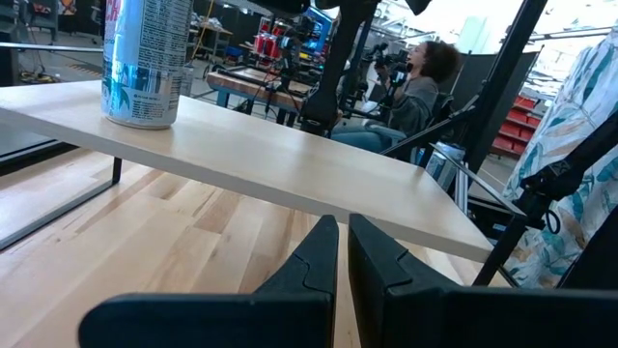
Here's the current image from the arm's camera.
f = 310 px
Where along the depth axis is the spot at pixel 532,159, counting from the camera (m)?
2.57 m
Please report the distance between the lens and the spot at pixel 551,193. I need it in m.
0.77 m
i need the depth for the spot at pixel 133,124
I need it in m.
0.25 m
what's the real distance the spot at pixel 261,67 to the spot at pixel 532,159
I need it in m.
2.35 m
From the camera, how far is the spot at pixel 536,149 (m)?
2.57 m
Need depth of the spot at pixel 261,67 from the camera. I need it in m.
2.51 m
